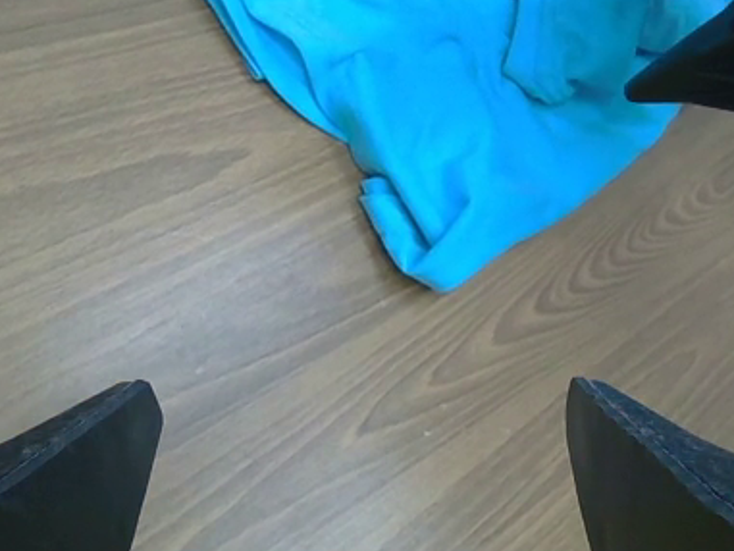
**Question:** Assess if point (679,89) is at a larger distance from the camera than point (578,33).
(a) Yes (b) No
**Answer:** b

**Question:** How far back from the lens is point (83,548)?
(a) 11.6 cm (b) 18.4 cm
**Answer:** a

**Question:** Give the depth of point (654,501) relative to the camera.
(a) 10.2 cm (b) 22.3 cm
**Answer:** a

